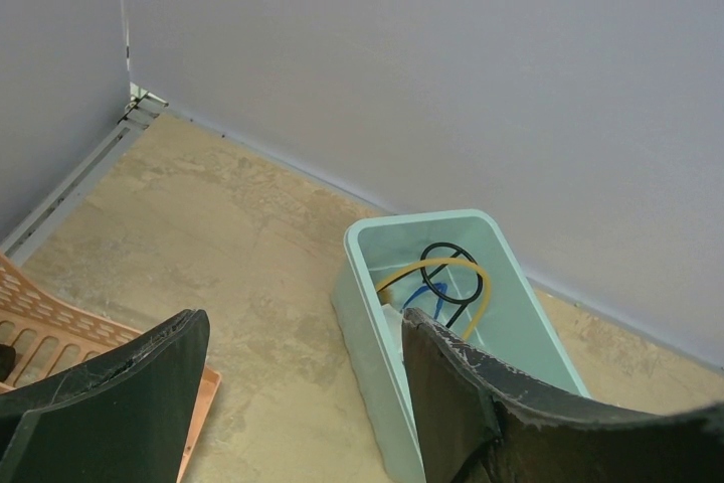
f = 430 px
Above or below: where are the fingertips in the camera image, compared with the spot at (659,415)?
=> Above
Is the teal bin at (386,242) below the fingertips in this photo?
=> No
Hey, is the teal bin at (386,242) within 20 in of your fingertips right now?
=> Yes
